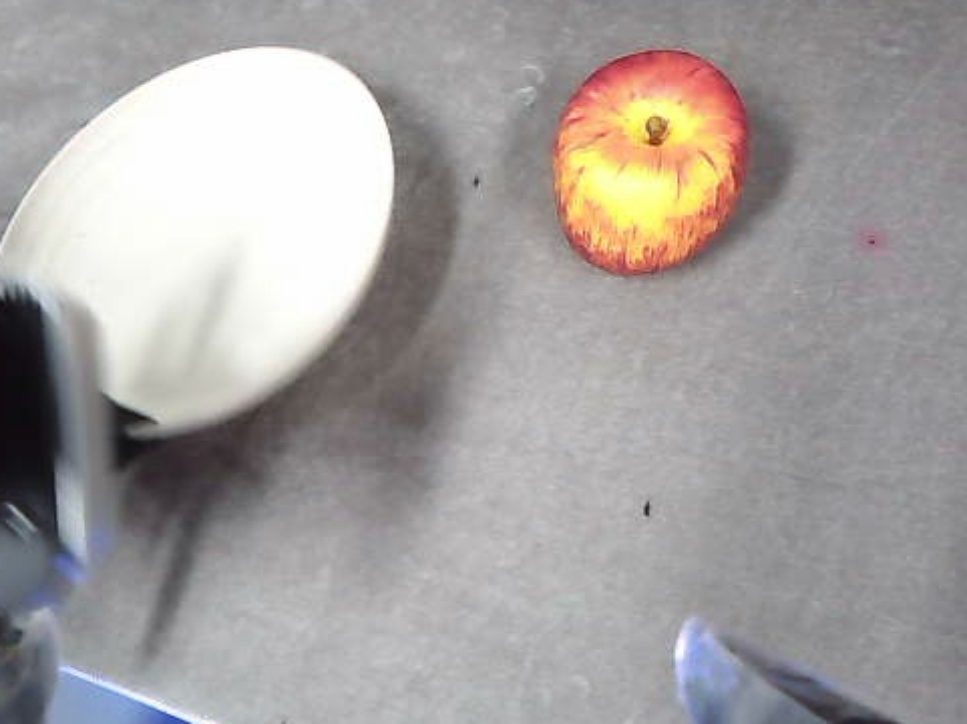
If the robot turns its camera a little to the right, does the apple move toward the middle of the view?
Yes.
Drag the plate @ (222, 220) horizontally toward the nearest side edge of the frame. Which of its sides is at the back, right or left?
Right.
